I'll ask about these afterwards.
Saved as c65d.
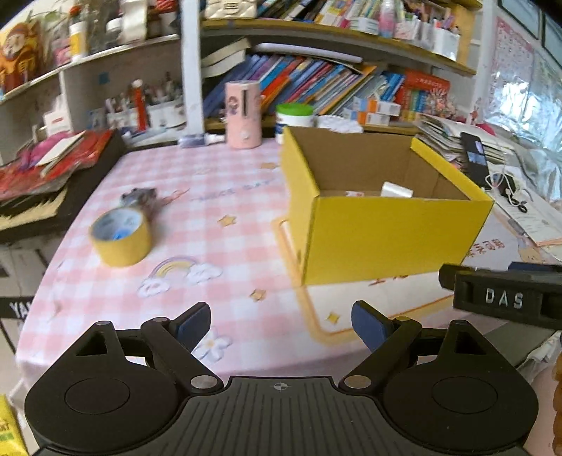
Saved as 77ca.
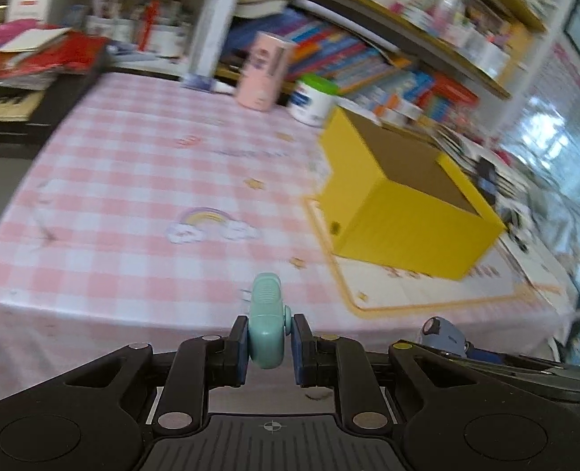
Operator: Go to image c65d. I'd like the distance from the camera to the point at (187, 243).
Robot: Close to 33.9 centimeters.
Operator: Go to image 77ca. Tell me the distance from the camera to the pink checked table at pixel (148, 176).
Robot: That's 37.9 centimeters.
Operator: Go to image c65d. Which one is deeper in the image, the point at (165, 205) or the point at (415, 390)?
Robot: The point at (165, 205).
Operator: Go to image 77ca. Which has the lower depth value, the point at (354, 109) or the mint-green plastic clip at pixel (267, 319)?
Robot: The mint-green plastic clip at pixel (267, 319).
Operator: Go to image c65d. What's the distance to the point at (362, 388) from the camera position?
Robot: The point at (362, 388) sits about 5.7 centimeters away.
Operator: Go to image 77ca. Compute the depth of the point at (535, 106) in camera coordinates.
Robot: That's 126.3 centimeters.
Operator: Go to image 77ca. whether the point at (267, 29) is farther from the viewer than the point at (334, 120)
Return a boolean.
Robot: True
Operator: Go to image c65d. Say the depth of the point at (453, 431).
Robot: 3.6 centimeters or so.
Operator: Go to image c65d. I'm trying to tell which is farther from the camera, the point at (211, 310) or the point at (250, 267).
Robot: The point at (250, 267) is more distant.
